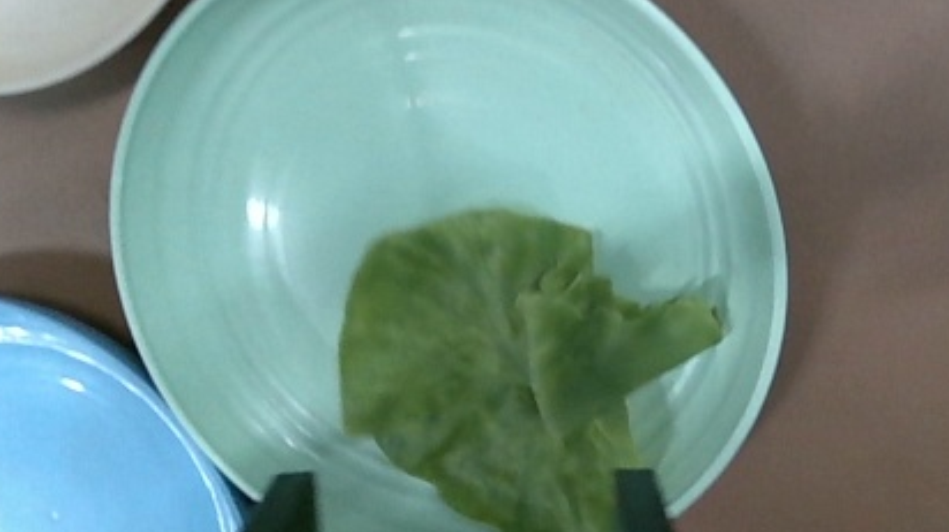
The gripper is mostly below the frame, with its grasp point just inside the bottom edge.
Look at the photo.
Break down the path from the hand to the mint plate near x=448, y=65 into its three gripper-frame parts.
0.9 cm to the left, 8.2 cm up and 9.1 cm forward to reach the mint plate near x=448, y=65.
